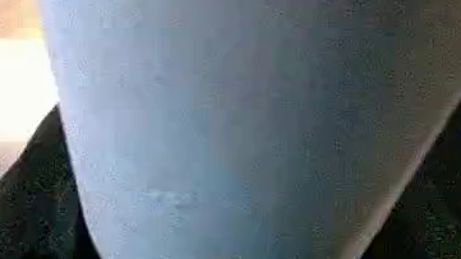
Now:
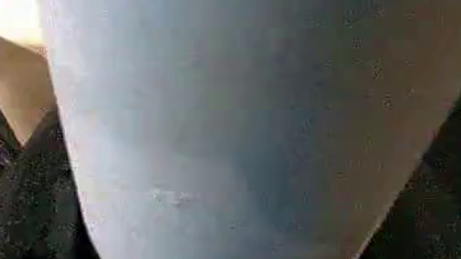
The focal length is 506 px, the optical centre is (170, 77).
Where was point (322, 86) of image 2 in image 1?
on the gripper
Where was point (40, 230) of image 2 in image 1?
on the gripper
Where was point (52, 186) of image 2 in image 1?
on the gripper
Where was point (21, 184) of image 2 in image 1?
on the gripper
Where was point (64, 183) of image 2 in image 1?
on the gripper
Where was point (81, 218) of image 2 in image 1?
on the gripper
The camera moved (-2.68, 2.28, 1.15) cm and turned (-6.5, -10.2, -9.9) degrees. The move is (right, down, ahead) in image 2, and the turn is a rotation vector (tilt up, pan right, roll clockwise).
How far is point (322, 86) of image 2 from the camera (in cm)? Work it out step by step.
Match in image 1: it moves with the camera, so can't triangulate
Estimated depth: about 4.7 cm
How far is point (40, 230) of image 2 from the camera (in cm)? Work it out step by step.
Match in image 1: it moves with the camera, so can't triangulate
Estimated depth: about 7.2 cm
